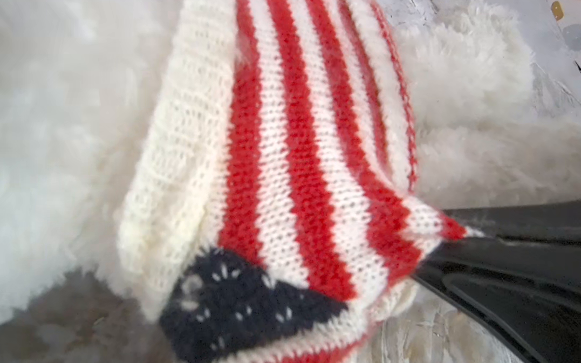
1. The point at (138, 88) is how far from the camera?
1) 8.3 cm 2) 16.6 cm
1)
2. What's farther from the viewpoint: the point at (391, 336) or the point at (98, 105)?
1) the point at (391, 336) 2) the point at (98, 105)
1)
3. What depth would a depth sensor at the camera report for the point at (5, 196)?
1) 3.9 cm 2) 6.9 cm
2)
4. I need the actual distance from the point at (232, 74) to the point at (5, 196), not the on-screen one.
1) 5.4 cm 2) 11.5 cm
1)
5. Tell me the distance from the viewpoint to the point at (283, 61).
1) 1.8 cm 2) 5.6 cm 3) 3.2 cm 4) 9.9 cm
4)
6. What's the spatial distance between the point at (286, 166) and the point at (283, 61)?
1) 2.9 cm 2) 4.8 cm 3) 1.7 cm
1)
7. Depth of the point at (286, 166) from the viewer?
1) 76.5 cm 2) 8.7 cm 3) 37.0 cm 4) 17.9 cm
2)
